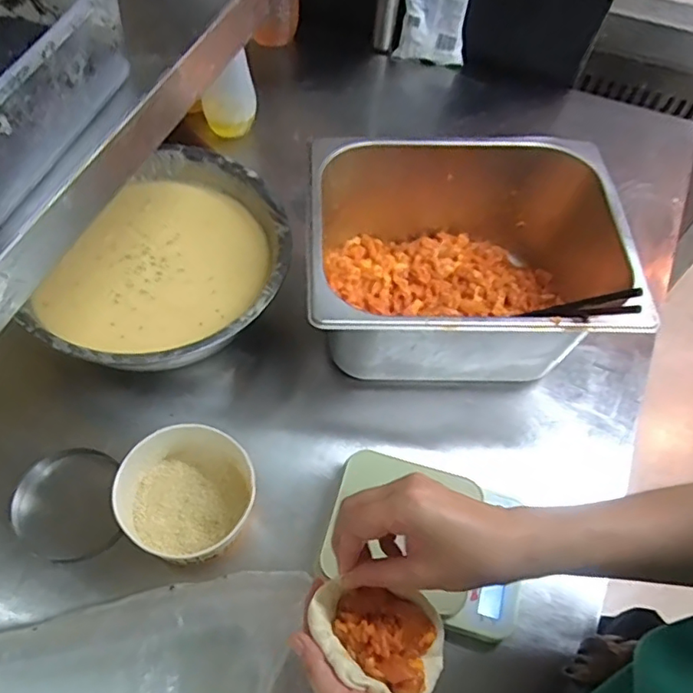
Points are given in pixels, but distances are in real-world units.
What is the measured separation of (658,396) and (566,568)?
1.546m

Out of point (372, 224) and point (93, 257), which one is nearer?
point (93, 257)

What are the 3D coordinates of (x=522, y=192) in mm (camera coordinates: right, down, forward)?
(202, -172, 721)

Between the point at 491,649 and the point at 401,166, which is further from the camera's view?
the point at 401,166

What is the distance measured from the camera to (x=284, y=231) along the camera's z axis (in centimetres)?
65.7

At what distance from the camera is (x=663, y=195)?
857mm

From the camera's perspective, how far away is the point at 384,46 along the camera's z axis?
1069 millimetres

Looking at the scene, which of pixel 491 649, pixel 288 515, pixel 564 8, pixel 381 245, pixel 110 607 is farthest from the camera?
pixel 564 8

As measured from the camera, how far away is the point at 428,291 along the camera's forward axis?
2.319ft

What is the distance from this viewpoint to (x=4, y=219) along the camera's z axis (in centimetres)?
35.5

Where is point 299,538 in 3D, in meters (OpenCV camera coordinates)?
(-0.050, 0.202, 0.553)

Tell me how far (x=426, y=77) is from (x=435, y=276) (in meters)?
0.500

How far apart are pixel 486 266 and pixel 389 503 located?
1.493ft

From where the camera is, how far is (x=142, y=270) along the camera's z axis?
0.652m

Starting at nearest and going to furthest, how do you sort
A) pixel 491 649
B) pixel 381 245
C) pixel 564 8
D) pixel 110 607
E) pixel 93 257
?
pixel 110 607 → pixel 491 649 → pixel 93 257 → pixel 381 245 → pixel 564 8

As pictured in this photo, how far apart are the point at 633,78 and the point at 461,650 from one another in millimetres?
978

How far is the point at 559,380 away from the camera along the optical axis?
680mm

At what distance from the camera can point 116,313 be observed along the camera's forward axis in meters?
0.612

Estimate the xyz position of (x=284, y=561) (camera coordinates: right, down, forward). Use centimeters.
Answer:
(-6.5, 22.5, 54.5)

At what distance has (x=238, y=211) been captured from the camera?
71.4 centimetres

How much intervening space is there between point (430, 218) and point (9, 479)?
1.951 feet

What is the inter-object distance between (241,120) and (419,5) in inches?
13.69

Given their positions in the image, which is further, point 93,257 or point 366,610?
point 93,257
